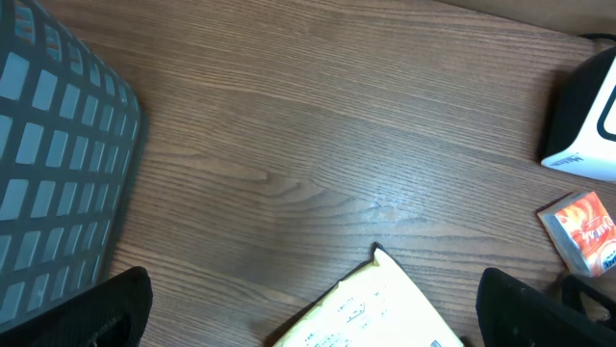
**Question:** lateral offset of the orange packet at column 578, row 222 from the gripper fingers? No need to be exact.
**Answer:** 28 centimetres right.

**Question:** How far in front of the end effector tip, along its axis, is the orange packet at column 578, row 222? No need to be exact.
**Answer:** 19 centimetres.

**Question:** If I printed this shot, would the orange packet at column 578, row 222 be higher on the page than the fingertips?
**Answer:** Yes.

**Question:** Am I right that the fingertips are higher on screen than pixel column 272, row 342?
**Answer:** Yes.

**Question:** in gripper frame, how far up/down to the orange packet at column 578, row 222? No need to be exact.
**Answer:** 11 centimetres down.

